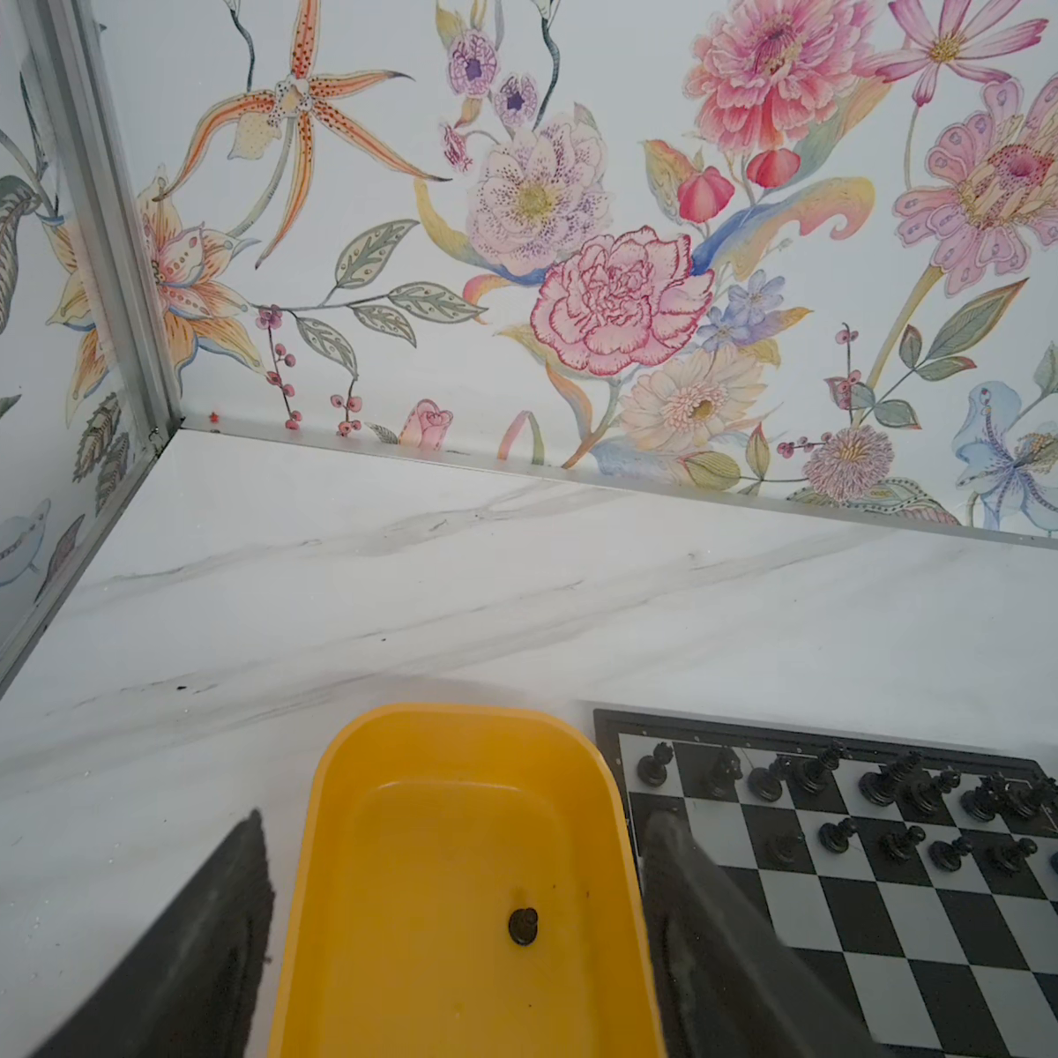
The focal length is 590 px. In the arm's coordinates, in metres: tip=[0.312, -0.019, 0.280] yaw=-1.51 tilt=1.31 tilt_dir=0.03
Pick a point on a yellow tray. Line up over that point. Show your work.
Yellow tray: at (326, 796)
Going straight down, the gripper lands: below the picture
Error right in the picture ≈ -0.041 m
Error up in the picture ≈ 0.102 m
Picture right, in the arm's axes = (cos(yaw), sin(yaw)) = (cos(-1.51), sin(-1.51)) = (0.061, -0.998)
Picture up, in the arm's axes = (-sin(yaw), cos(yaw)) = (0.998, 0.061)
Move = error right × picture right + error up × picture up = -0.041 × (0.061, -0.998) + 0.102 × (0.998, 0.061) = (0.099, 0.047) m
Target = tip + move = (0.312, -0.019) + (0.099, 0.047) = (0.411, 0.028) m
Distance to move = √(0.099² + 0.047²) = 0.110 m
Already lined up (within 0.02 m)? 0.110 ≥ 0.02, so no
